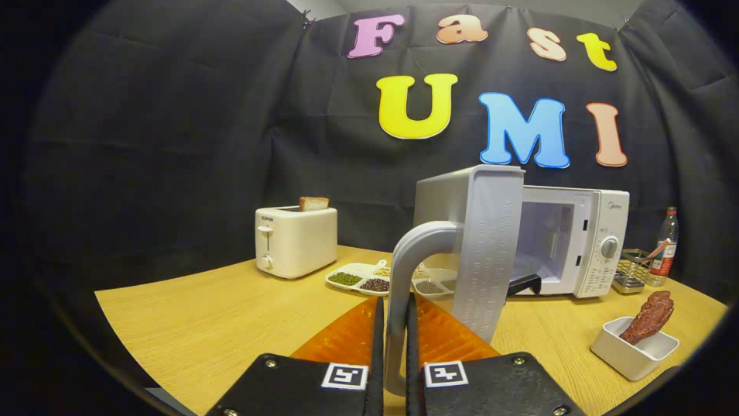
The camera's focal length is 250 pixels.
<question>What depth does the camera see the surface at (318, 359) at? Measure in centimetres. Digits only.</question>
<answer>7.8</answer>
<question>Where along the depth axis is the surface at (538, 148), counting from the camera? Measure in centimetres. Digits only.</question>
<answer>69.1</answer>
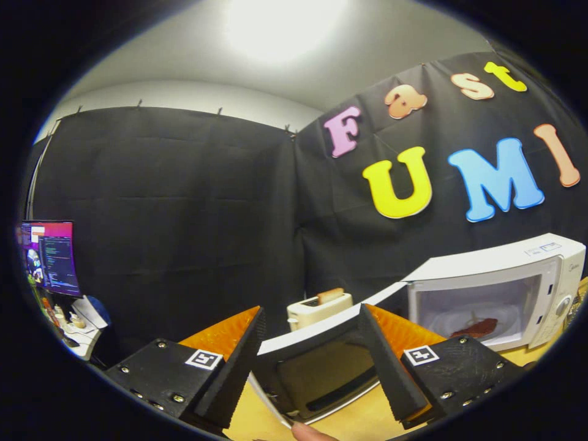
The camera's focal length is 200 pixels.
<question>What depth does the camera see the surface at (373, 150) at? Measure in centimetres. Digits only.</question>
<answer>86.5</answer>
<question>Where along the depth axis is the surface at (444, 345), counting from the camera? Measure in centimetres. Digits only.</question>
<answer>5.6</answer>
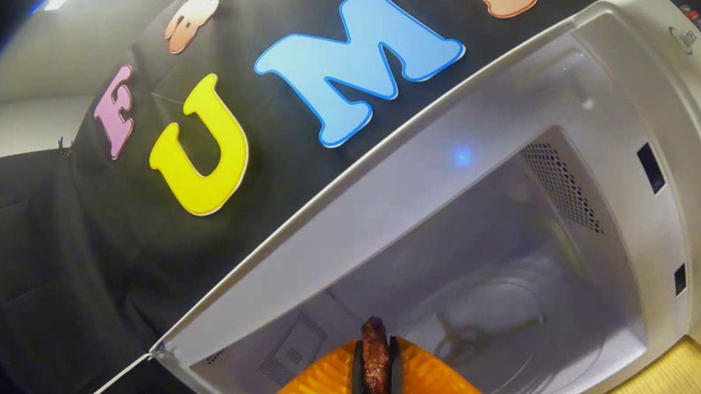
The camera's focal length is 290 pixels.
<question>What depth does the camera see the surface at (220, 107) at? Measure in centimetres. Digits only.</question>
<answer>57.9</answer>
<question>Where along the depth axis is the surface at (203, 179), counting from the camera? Measure in centimetres. Digits only.</question>
<answer>59.9</answer>
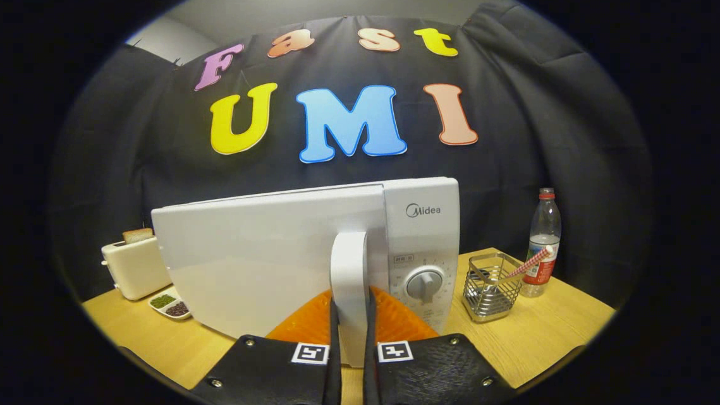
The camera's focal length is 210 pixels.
<question>What depth does the camera see the surface at (459, 296) at? Measure in centimetres. Digits only.</question>
<answer>30.7</answer>
<question>Where along the depth axis is the surface at (511, 156), counting from the camera? Measure in centimetres. Digits only.</question>
<answer>60.7</answer>
